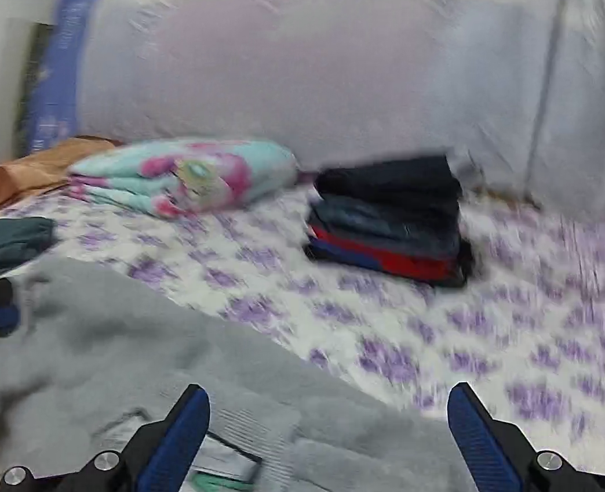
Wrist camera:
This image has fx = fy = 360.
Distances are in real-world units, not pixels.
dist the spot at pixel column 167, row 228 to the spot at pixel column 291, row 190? roughly 0.431 m
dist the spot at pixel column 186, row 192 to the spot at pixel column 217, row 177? roughly 0.072 m
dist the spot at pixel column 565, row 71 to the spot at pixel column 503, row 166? roughly 0.328 m
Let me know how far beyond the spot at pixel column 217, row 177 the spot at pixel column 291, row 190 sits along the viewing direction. roughly 0.258 m
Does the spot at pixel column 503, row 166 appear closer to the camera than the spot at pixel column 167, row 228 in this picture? no
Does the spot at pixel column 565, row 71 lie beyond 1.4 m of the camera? no
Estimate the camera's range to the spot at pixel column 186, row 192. roughly 0.627 m
